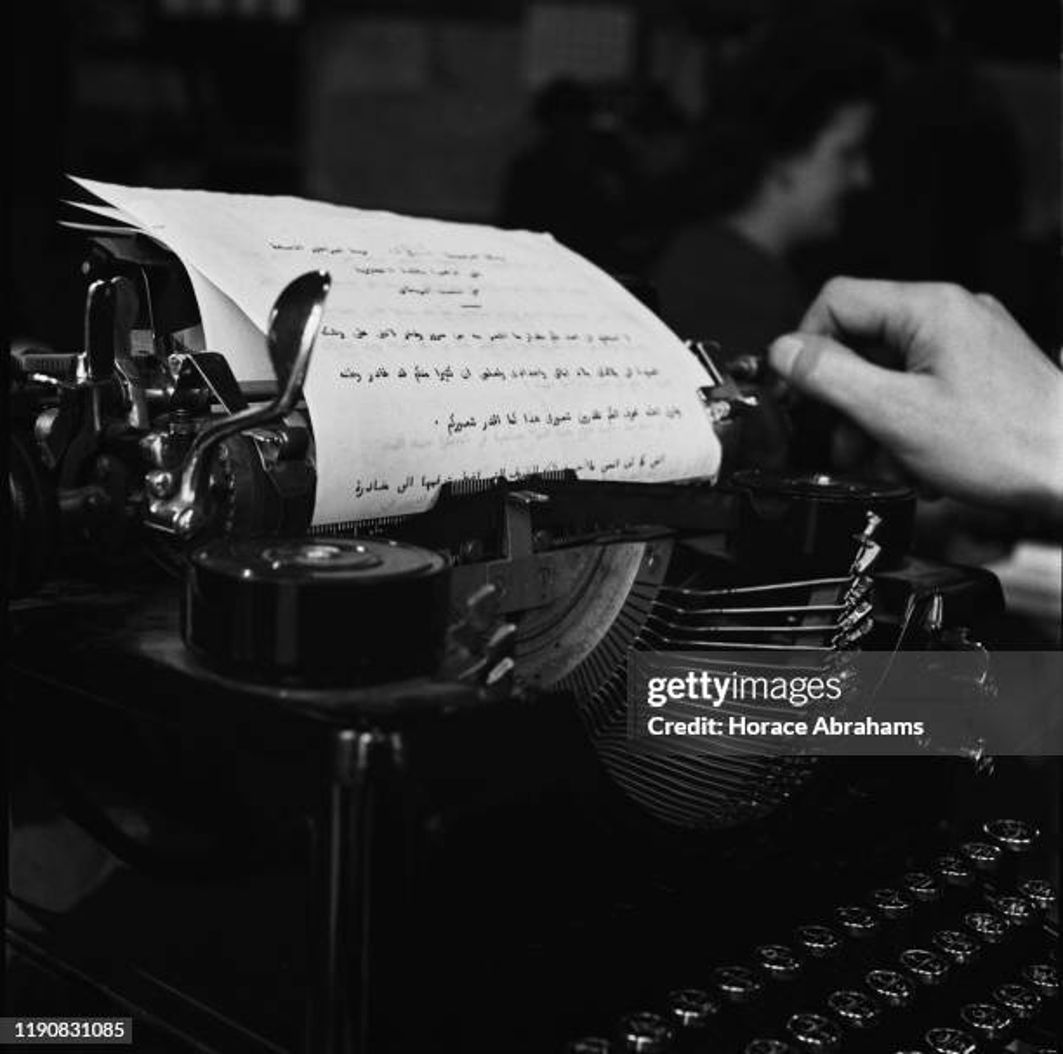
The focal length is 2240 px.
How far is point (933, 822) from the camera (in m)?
0.715
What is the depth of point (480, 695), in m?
0.570
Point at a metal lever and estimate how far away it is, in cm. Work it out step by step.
Pixel: (289, 379)
Edges: (167, 528), (330, 278)
Apparent size = sqrt((330 - 167)^2 + (528 - 278)^2) = 298 px
Actual size: about 7.8 cm
Distance = focal length * actual size / apparent size = 2240 * 7.8 / 298 = 58.6 cm
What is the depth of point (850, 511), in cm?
72.0
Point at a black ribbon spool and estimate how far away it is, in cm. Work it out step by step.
Pixel: (316, 608)
Edges: (184, 605), (445, 615)
Apparent size = sqrt((445 - 184)^2 + (615 - 605)^2) = 261 px
Actual size: about 6.6 cm
Distance = focal length * actual size / apparent size = 2240 * 6.6 / 261 = 56.6 cm
